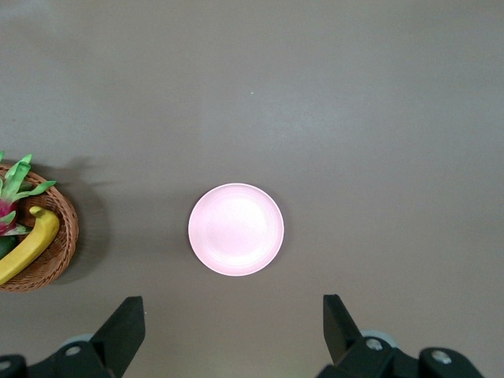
For the log: distance between the pink plate at 236,229 and the banana at 27,246, in cm? No need to be exact. 41
Tell me the width of the pink plate at 236,229 in the real world. Use cm. No need to be exact. 20
What is the distance between the camera and the pink plate at 236,229, in cm? No need to be exact. 65
Looking at this photo, what's the depth of the banana at 27,246, in cm? No need to be exact. 58
